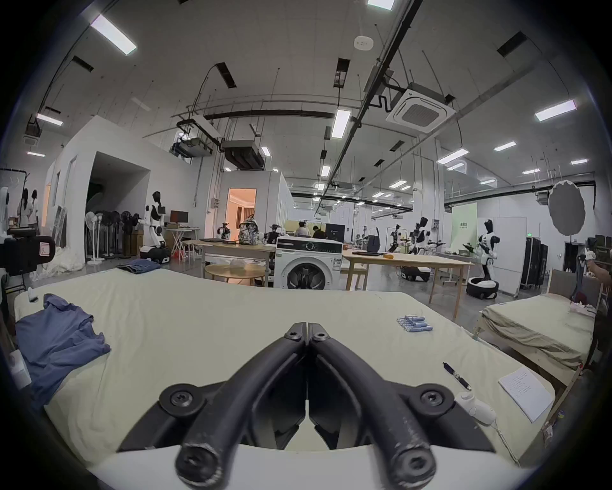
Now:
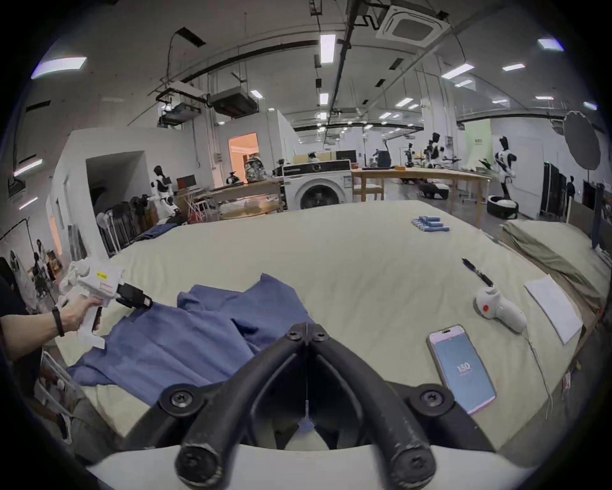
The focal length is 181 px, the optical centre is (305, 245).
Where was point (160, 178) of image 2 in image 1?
[156, 205]
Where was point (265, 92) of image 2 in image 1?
[274, 151]
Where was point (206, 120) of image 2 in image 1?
[214, 163]
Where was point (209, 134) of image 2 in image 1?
[213, 177]
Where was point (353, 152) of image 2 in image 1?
[342, 227]
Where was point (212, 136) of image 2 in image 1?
[216, 180]
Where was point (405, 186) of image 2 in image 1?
[388, 266]
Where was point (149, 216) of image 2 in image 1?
[134, 237]
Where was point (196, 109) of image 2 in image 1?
[209, 149]
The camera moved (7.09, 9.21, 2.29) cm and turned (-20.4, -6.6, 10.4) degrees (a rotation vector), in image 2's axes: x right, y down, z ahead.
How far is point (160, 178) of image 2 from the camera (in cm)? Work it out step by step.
Match in image 1: (156, 205)
Lens distortion: too large to triangulate
Estimated depth: about 291.9 cm
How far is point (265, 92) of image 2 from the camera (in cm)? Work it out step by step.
Match in image 1: (274, 151)
Lens distortion: too large to triangulate
Estimated depth: about 652.5 cm
